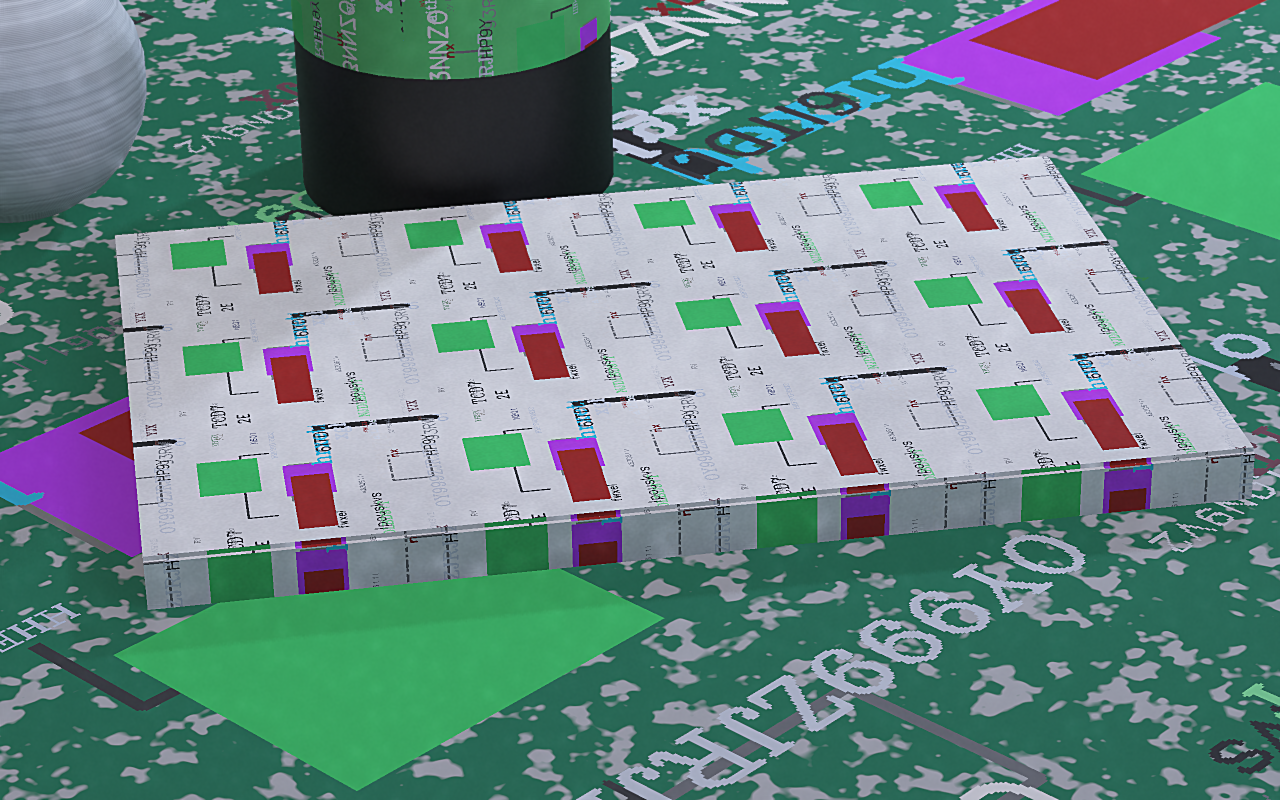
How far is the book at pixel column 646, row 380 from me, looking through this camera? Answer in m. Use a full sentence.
The book at pixel column 646, row 380 appears at a camera distance of 0.713 m.
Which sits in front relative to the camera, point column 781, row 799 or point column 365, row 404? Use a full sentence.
Between point column 781, row 799 and point column 365, row 404, the one more in the foreground is point column 781, row 799.
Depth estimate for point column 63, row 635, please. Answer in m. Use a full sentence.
Relative to the camera, point column 63, row 635 sits at a depth of 0.647 m.
